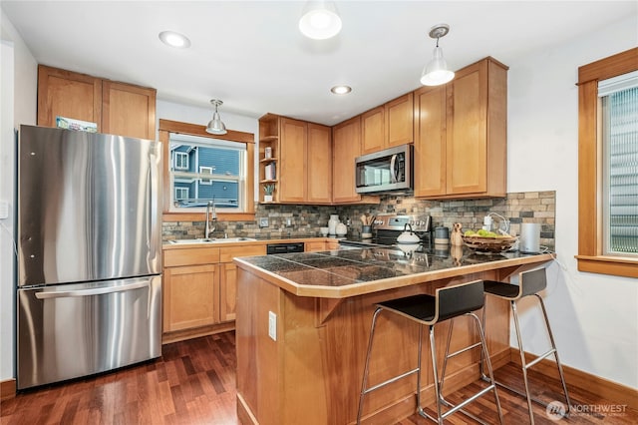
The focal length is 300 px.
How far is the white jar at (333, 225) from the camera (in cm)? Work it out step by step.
Endpoints: (336, 214), (330, 235)
Actual size ≈ 31.3 cm
Apparent size = √((336 − 330)² + (235 − 214)²) = 22 px
Depth = focal length × actual size / apparent size = 300 × 31.3 / 22 = 426.8 cm
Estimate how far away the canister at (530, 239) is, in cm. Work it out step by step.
Endpoints: (529, 222), (529, 253)
Actual size ≈ 22.2 cm
Apparent size = 253 − 222 = 31 px
Depth = focal length × actual size / apparent size = 300 × 22.2 / 31 = 214.8 cm
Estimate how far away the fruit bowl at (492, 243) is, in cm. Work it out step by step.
Endpoints: (463, 242), (515, 242)
Actual size ≈ 35.9 cm
Apparent size = 515 − 463 = 52 px
Depth = focal length × actual size / apparent size = 300 × 35.9 / 52 = 207.1 cm
